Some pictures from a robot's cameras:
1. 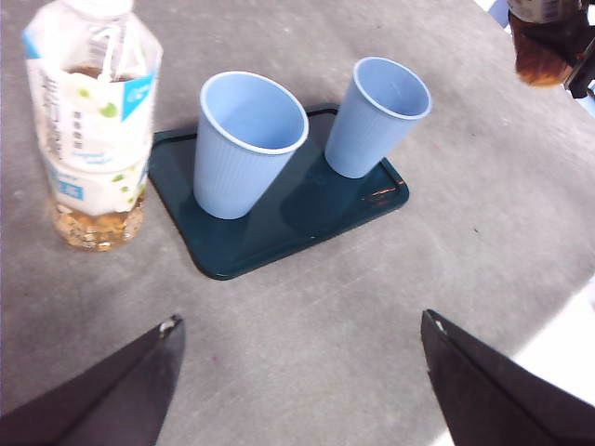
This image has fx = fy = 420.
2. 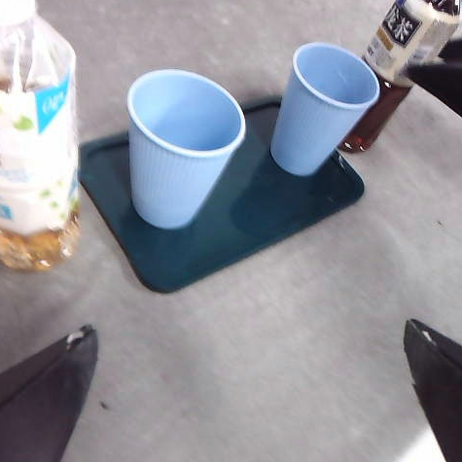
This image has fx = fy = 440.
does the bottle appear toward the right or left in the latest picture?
left
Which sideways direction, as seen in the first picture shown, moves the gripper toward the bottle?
left
